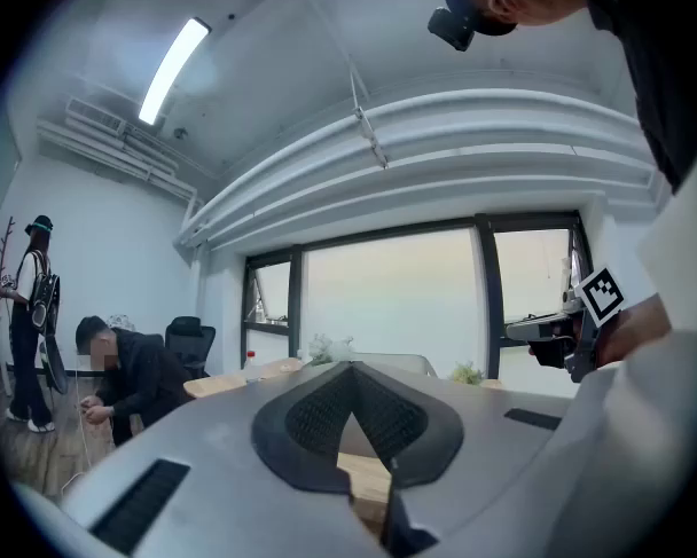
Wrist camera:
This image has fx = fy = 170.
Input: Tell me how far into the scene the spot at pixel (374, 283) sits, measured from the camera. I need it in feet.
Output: 4.6 feet
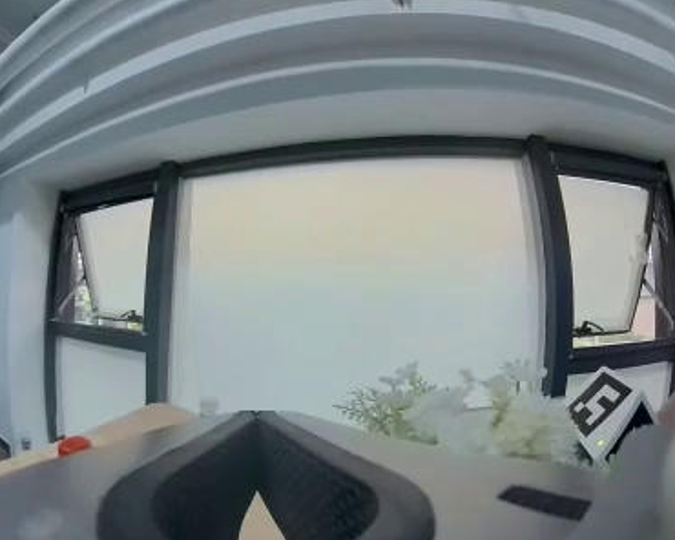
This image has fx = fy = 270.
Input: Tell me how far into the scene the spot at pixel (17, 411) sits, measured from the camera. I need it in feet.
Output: 2.4 feet
